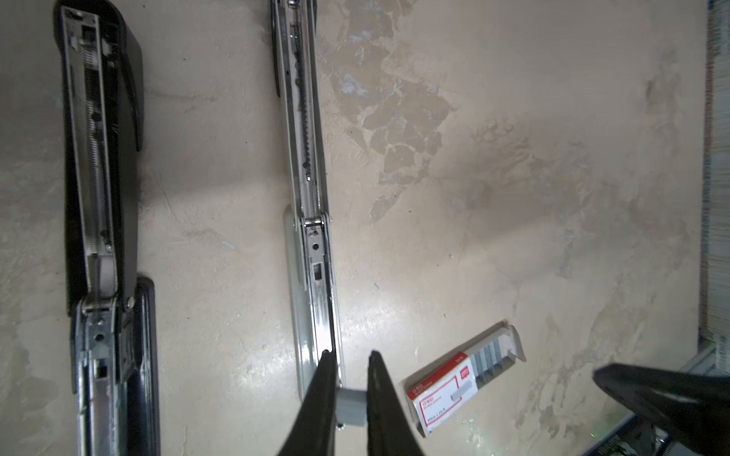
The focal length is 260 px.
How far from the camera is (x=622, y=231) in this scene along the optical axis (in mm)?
324

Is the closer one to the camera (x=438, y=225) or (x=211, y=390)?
(x=211, y=390)

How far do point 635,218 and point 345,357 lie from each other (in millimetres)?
410

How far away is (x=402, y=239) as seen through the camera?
8.62 inches

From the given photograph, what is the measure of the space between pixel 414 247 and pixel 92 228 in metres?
0.21

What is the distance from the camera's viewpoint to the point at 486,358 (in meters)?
0.25

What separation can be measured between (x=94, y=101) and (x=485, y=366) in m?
0.35

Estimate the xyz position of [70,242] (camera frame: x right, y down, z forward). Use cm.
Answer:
(-13.9, 1.1, 12.6)

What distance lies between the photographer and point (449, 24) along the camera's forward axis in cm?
21.5

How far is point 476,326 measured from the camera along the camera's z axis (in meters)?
0.26

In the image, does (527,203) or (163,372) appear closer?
(163,372)

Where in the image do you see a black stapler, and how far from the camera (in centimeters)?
(99, 198), 12.9 centimeters

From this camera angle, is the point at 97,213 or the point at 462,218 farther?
the point at 462,218

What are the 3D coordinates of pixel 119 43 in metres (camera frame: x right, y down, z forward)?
(-0.116, -0.083, 0.128)

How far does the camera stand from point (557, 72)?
0.860 feet

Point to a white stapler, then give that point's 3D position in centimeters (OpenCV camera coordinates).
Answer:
(312, 236), at (-2.5, 1.0, 16.6)

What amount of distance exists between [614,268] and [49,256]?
0.54m

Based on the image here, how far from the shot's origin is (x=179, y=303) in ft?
0.55

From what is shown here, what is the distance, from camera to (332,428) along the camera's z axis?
0.07 meters
